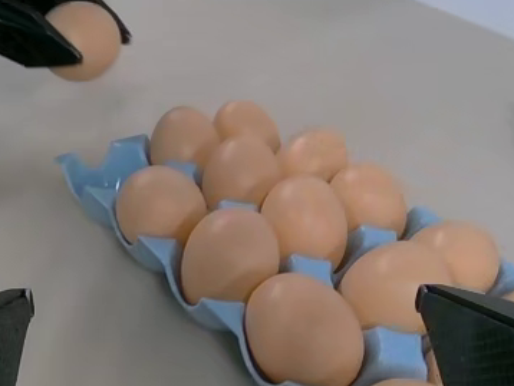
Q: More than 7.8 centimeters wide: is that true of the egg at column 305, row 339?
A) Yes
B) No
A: B)
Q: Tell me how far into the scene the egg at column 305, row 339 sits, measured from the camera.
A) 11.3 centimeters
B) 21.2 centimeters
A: B)
